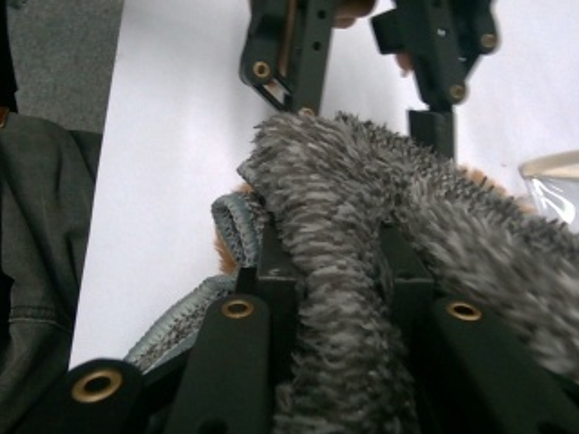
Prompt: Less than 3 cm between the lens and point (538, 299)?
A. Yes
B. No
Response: B. No

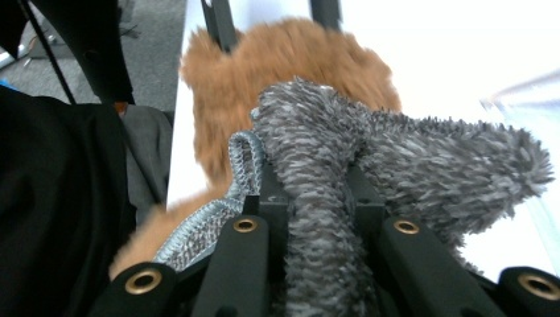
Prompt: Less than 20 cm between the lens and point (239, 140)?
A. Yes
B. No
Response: A. Yes

